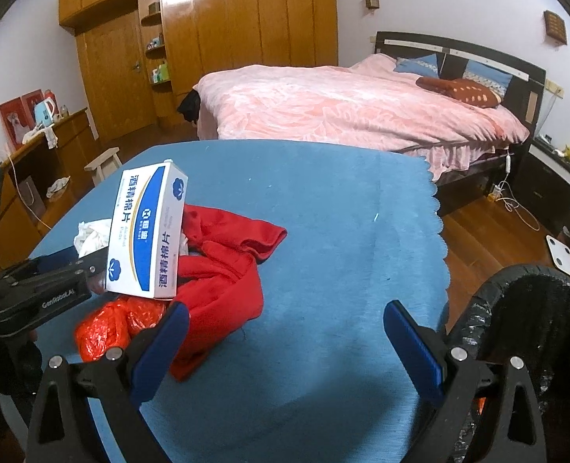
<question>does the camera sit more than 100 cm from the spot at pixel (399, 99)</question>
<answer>No.</answer>
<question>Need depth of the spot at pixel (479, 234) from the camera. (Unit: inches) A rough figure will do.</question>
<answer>35 in.</answer>
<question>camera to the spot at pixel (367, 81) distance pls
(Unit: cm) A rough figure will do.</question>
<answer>104 cm.</answer>
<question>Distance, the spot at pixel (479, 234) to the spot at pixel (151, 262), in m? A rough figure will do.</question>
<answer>1.26 m.</answer>
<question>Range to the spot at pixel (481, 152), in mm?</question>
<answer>828 mm.</answer>
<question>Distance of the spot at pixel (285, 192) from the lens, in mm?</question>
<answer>287 mm.</answer>
